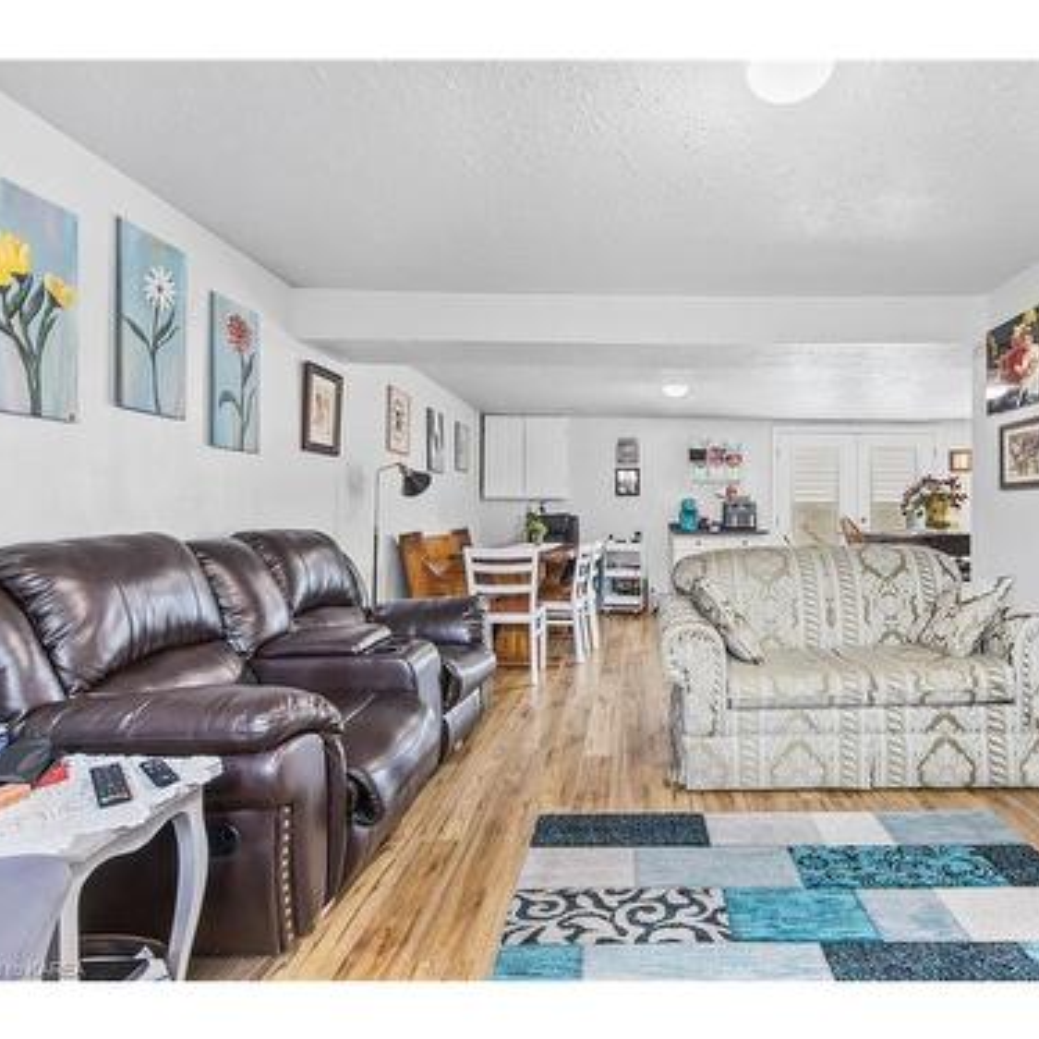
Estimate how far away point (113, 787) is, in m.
1.357
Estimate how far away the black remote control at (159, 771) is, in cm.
143.5
